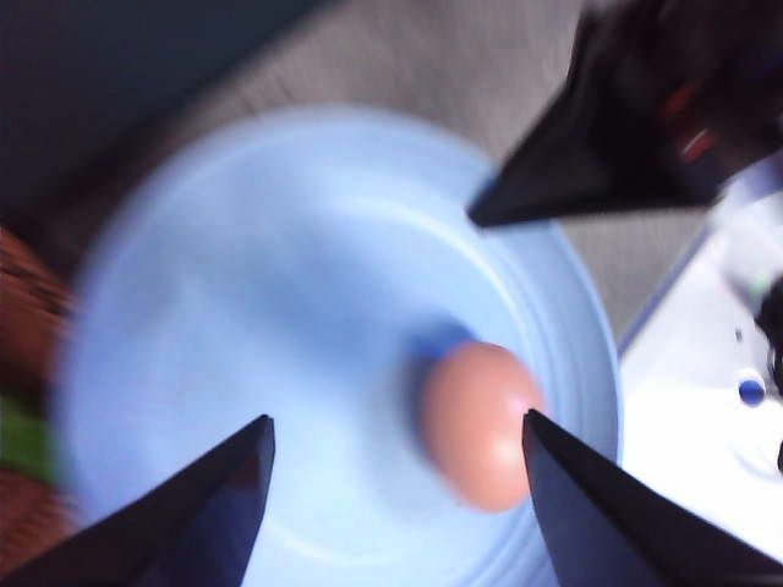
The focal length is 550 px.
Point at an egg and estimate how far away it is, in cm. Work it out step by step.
Location: (480, 390)
Edge pixels: (465, 500), (493, 345)
Apparent size = √((493 - 465)² + (500 - 345)²) = 158 px
Physical size ≈ 5.7 cm
Distance from the camera = focal length × physical size / apparent size = 550 × 5.7 / 158 = 19.8 cm
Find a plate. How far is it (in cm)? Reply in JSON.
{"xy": [286, 275], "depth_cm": 22.4}
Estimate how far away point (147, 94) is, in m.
0.299
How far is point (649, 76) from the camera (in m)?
0.161
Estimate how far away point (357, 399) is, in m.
0.227
